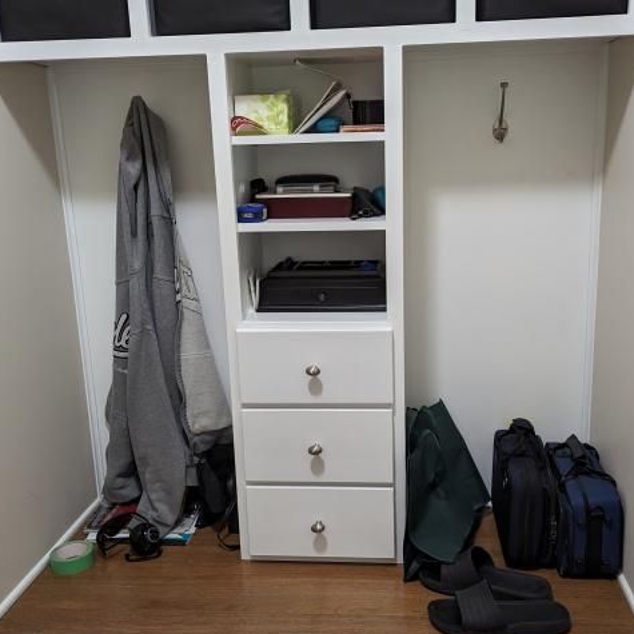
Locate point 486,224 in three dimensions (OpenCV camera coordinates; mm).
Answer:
(510, -277, 2149)

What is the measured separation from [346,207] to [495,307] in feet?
1.92

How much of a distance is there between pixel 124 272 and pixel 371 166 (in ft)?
2.64

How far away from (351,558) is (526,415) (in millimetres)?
716

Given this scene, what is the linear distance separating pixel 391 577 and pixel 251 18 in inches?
59.4

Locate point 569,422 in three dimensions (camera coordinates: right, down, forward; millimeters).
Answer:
(798, 333, 2256)

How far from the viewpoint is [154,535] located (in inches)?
84.8

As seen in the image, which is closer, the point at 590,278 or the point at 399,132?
the point at 399,132

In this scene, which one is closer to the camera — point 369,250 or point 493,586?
point 493,586

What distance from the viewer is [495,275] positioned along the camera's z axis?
2184mm

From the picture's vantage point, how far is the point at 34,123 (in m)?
2.07

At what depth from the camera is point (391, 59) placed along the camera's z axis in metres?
1.73

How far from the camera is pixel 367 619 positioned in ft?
5.95

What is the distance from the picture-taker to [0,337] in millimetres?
1870

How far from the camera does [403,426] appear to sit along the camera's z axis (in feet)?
6.45

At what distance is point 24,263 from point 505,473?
1.46 meters

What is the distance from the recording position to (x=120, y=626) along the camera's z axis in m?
1.84

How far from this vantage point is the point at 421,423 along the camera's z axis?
6.97ft

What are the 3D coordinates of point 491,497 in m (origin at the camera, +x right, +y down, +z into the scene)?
(0.55, 0.56, 2.23)

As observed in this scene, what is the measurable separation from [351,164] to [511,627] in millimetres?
1339

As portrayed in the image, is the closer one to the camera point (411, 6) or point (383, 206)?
point (411, 6)
